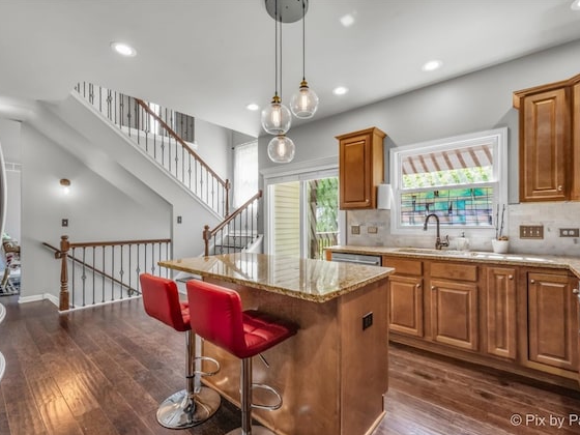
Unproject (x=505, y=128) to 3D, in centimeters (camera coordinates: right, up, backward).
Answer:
(213, 87, -287)

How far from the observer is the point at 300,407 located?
1.69m

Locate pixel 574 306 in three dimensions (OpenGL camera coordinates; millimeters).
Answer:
(2050, -637, -2074)

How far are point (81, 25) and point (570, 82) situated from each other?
395 centimetres

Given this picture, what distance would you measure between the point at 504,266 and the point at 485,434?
4.11 feet

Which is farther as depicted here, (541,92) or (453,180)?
(453,180)

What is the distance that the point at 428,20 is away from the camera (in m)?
2.29

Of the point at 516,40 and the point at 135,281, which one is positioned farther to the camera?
the point at 135,281

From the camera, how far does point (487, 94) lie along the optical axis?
299 centimetres

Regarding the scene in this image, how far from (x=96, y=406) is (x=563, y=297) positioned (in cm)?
342

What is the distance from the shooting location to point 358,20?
231 centimetres

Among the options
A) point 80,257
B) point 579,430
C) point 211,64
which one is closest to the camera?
point 579,430

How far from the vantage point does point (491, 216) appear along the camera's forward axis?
300 cm

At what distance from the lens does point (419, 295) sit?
2818mm

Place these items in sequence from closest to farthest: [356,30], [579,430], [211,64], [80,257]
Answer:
1. [579,430]
2. [356,30]
3. [211,64]
4. [80,257]

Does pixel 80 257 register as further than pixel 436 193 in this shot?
Yes

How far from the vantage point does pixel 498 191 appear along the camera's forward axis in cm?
295

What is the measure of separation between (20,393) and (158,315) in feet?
4.71

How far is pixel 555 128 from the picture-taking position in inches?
94.9

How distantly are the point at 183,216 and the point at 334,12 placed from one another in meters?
4.39

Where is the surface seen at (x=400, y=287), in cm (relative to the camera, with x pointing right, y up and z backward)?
(111, -70, -294)

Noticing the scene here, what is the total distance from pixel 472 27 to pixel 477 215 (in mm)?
1764

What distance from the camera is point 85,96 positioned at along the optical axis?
464 cm
